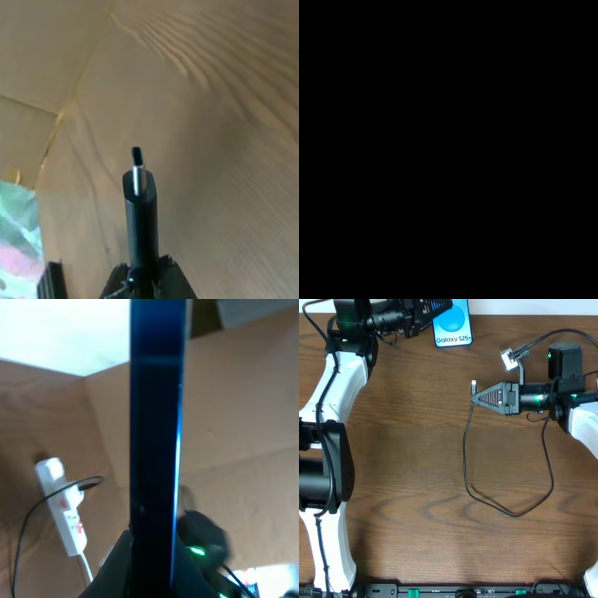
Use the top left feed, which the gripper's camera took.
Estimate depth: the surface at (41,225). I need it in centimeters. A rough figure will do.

83 centimeters

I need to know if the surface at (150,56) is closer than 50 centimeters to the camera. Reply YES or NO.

NO

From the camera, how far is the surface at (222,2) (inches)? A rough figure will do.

18 inches

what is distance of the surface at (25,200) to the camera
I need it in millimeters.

1022 millimeters

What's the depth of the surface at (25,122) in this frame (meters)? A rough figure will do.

0.92 meters

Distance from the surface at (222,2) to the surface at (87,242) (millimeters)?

384 millimeters

